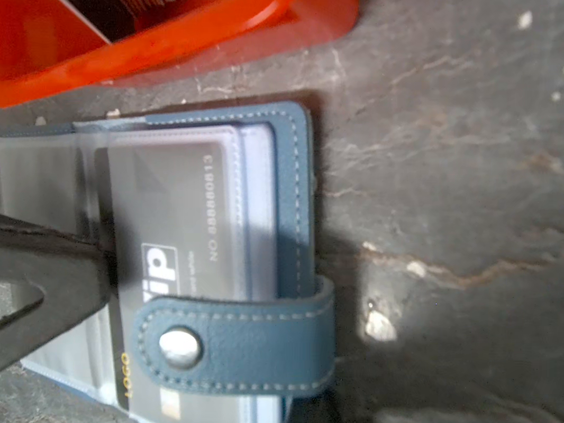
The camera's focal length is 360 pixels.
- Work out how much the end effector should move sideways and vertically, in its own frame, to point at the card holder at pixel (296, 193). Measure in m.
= left: 0.003 / up: 0.051
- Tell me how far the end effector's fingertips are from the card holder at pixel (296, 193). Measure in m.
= 0.053
